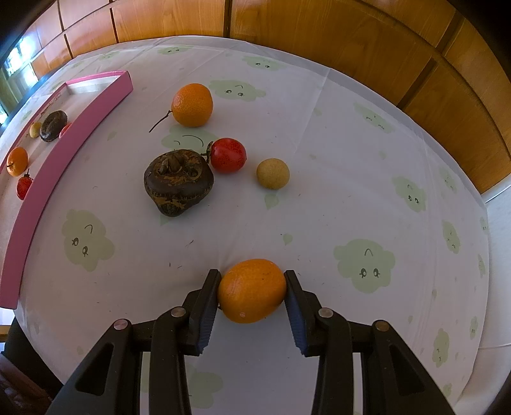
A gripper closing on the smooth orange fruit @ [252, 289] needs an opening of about 0.04 meters.
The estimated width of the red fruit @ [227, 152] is 0.03 meters.
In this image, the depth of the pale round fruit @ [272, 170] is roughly 0.14 meters.
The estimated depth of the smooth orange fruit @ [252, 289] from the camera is 0.10 meters.
